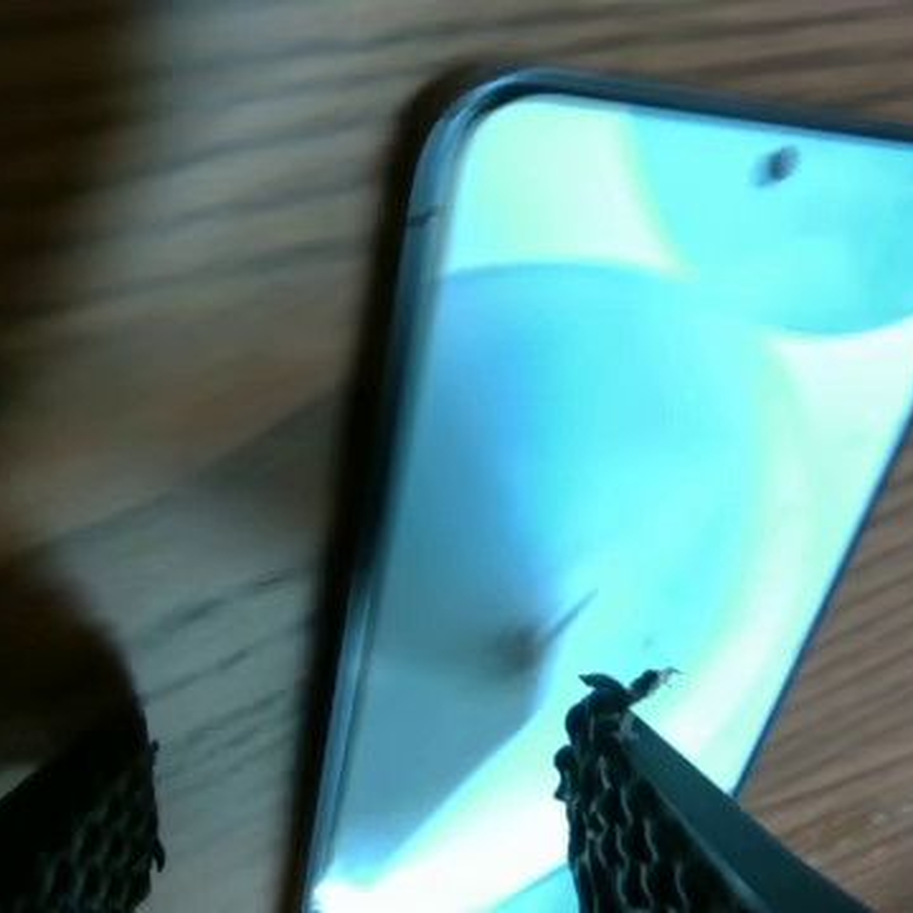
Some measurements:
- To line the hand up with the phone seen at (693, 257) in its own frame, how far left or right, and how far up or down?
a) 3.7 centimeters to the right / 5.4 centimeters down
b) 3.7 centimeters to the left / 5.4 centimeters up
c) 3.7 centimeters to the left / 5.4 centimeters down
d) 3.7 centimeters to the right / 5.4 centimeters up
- d
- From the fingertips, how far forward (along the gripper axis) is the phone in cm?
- 1.4 centimeters
